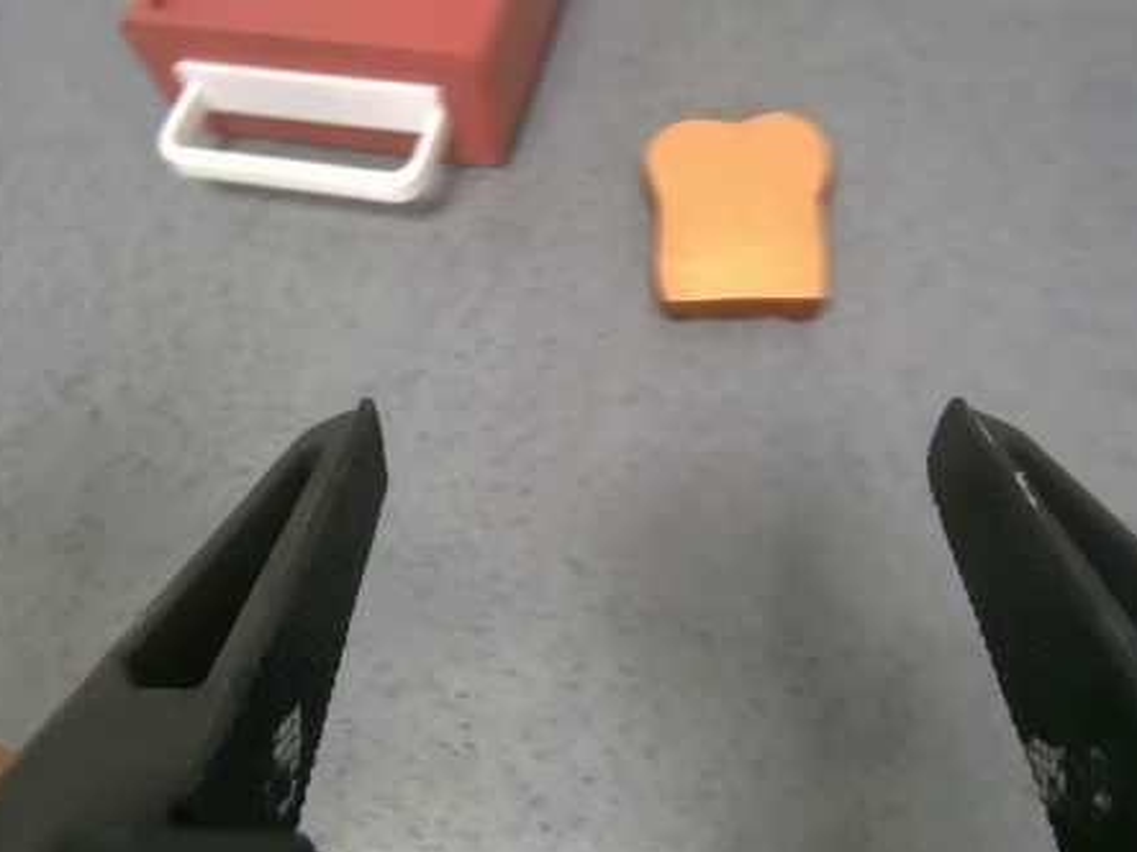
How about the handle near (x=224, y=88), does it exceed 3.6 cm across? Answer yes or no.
Yes.

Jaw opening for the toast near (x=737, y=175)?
Approximately 8.2 cm.

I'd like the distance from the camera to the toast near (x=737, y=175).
Approximately 42.3 cm.

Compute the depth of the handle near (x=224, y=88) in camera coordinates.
Approximately 44.6 cm.

